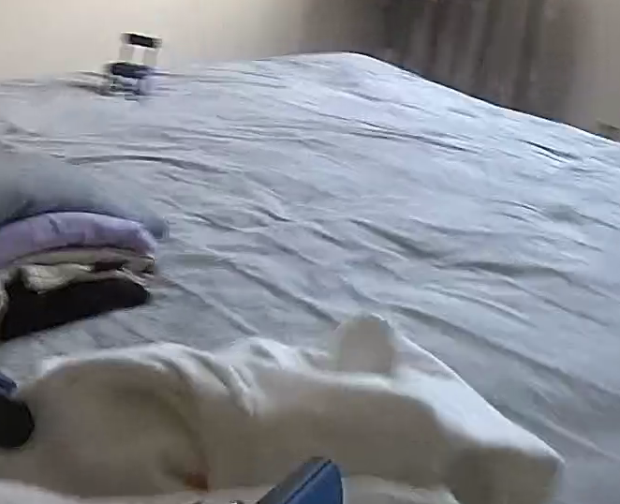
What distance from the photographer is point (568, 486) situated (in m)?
0.331

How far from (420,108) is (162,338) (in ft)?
3.398

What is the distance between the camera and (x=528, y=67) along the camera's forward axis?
2387 millimetres

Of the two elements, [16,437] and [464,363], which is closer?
[16,437]

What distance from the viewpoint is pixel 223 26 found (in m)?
2.278

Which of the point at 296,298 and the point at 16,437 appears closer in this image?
the point at 16,437

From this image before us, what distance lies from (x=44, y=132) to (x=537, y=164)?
753 millimetres

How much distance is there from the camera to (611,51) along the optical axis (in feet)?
7.443

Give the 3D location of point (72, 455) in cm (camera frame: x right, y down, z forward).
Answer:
(-8.9, 7.0, 23.6)

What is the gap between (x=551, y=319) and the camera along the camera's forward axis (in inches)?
20.99

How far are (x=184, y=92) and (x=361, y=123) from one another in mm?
374

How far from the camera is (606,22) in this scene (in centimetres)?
225.9

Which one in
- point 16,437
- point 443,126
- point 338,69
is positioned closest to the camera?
point 16,437

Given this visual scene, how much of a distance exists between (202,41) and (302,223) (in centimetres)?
172.6

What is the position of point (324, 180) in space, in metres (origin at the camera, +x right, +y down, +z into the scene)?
(0.016, -0.086, 0.839)

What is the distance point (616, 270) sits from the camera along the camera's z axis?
0.654m

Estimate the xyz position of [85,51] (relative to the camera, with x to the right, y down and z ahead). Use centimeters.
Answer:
(-68.8, -58.8, 194.2)

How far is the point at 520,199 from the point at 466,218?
0.141 meters

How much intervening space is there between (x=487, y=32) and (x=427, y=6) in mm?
282

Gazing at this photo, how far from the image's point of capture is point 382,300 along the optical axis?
547 millimetres

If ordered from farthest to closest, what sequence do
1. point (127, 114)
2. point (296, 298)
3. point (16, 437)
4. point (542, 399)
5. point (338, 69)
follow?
point (338, 69), point (127, 114), point (296, 298), point (542, 399), point (16, 437)

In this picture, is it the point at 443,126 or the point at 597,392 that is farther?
the point at 443,126

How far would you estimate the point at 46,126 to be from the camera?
0.978 meters
